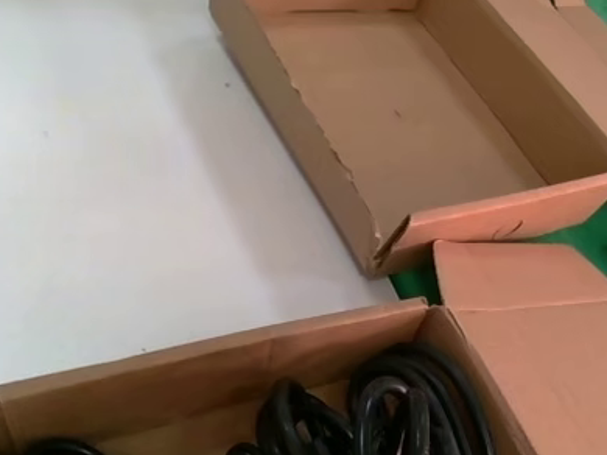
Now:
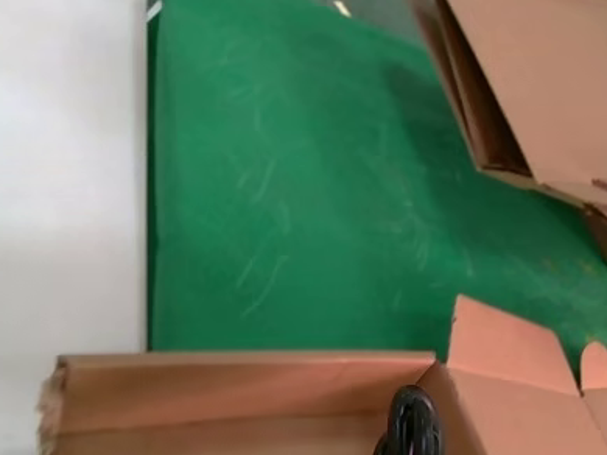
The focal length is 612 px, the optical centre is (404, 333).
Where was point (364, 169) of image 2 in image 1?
out of view
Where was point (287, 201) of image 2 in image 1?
out of view
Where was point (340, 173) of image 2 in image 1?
out of view
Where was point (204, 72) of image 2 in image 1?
out of view
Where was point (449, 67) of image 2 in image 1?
out of view
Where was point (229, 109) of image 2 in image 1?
out of view
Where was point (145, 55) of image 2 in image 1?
out of view
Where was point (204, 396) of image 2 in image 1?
out of view
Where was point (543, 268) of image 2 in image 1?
out of view
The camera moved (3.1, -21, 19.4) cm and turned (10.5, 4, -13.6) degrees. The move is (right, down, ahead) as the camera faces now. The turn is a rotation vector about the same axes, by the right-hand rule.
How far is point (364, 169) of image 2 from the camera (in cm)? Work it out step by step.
Match in image 1: out of view, so can't triangulate
Estimated depth ≈ 48.1 cm
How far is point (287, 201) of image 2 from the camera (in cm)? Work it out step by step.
Match in image 1: out of view, so can't triangulate
Estimated depth ≈ 41.2 cm
